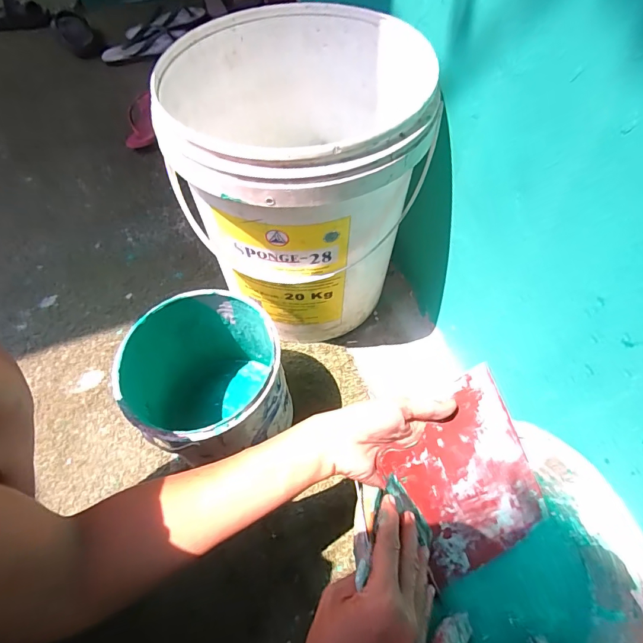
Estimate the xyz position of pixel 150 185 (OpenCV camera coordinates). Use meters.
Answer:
(-0.375, -0.295, 0.880)

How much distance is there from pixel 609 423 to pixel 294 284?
0.35 metres

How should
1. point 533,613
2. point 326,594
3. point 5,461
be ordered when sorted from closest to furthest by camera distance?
point 5,461 < point 326,594 < point 533,613

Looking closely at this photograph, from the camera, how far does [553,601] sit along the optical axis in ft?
1.36

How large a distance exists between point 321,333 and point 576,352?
13.77 inches

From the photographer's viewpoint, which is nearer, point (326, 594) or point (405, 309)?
point (326, 594)

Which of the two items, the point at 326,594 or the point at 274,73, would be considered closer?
the point at 326,594

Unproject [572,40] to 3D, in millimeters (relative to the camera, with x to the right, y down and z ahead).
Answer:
(183, -207, 309)

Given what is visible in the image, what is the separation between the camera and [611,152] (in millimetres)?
308

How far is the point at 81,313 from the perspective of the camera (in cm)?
71.9

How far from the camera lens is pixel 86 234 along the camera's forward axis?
0.83 metres

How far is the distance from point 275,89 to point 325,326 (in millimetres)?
352

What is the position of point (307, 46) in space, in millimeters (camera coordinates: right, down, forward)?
(-21, -369, 547)

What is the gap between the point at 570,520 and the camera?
438mm

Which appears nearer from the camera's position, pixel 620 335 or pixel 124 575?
pixel 124 575

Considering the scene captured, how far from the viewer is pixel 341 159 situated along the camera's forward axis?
0.37 meters

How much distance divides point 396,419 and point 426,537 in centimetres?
12.1

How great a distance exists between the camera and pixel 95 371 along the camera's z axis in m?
0.66

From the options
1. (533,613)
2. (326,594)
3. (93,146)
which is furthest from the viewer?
(93,146)

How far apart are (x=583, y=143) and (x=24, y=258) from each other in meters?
0.93

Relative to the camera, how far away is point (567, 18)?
30.6cm

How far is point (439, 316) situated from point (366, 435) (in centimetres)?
34.2

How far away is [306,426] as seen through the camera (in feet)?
1.25
